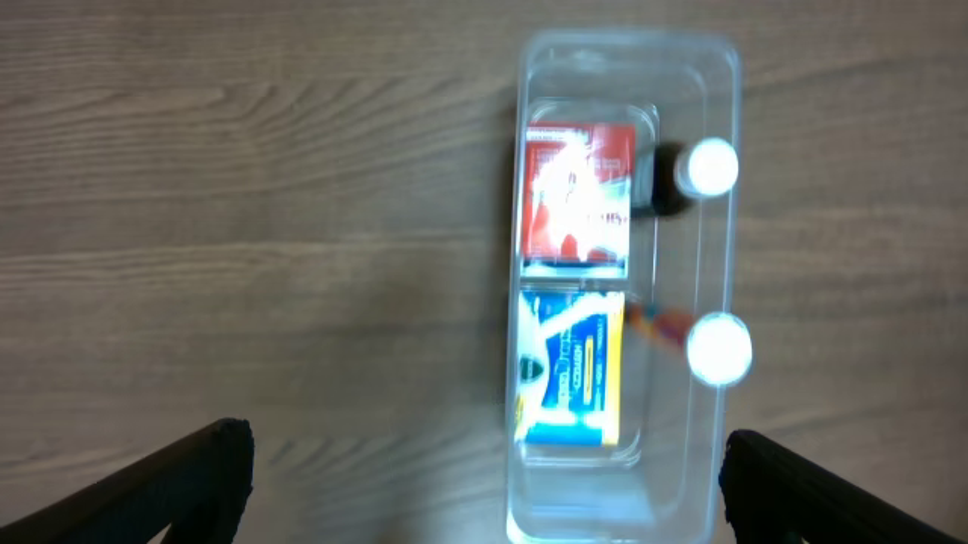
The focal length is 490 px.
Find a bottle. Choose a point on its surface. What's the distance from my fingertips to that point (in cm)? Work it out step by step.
Where the fingertips would meet: at (482, 447), depth ≈ 9.5 cm
Bottle: at (684, 174), depth ≈ 28.2 cm
Ahead = object depth - fingertip depth = 28.2 - 9.5 = 18.7 cm
Right of the fingertips ≈ 11.5 cm
Down from the fingertips ≈ -9.1 cm
Distance = √(ahead² + right² + down²) = √(18.7² + 11.5² + (-9.1)²) = 23.8 cm
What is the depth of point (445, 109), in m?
0.38
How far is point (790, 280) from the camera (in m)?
0.40
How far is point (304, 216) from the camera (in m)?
0.39
